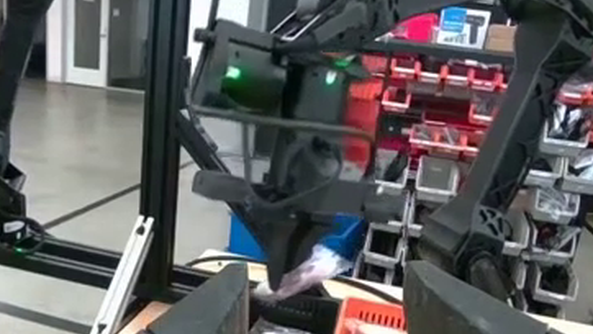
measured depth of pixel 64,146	4.18 m
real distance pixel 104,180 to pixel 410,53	2.31 m
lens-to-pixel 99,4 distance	5.04 m
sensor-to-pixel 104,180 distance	3.54 m
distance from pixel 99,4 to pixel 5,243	4.90 m
